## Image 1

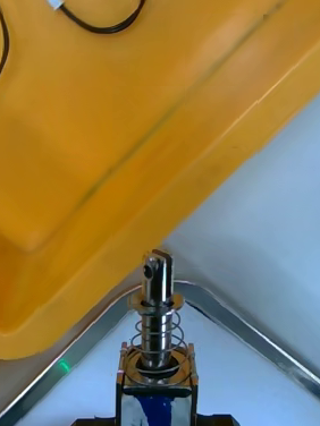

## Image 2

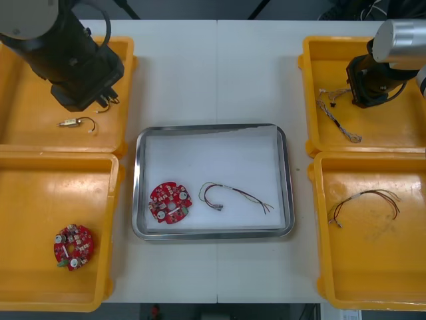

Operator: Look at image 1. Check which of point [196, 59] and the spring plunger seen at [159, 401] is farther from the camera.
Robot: point [196, 59]
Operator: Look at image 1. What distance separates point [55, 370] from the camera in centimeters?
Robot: 27 cm
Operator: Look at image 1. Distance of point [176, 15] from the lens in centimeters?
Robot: 21 cm
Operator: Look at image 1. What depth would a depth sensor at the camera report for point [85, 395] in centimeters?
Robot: 28 cm
